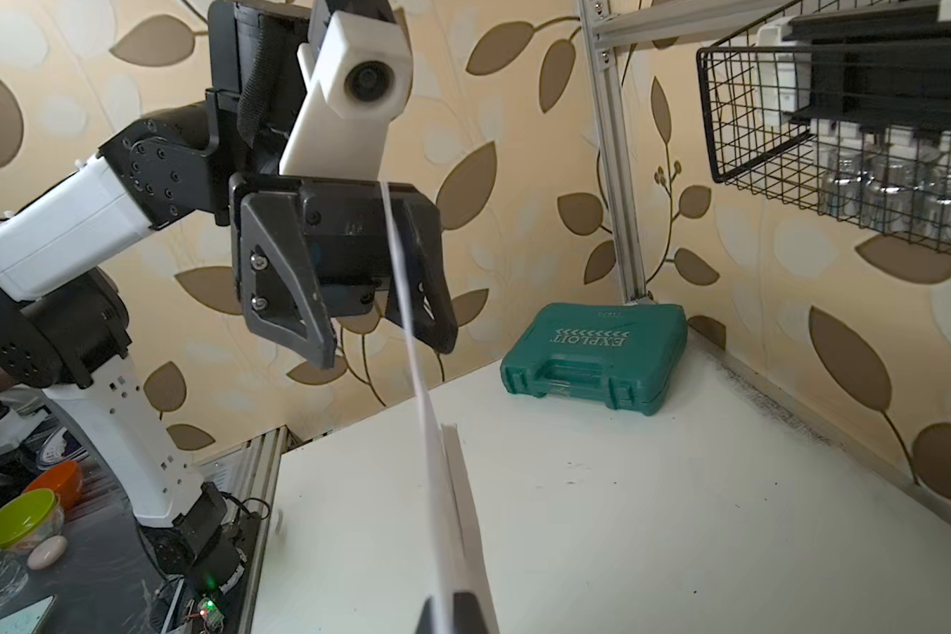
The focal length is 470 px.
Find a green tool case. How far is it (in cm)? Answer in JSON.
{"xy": [601, 353], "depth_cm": 68.6}
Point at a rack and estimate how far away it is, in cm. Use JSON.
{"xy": [910, 124], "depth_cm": 20.4}
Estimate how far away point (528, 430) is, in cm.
68.5
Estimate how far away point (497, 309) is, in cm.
92.8
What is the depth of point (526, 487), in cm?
60.8
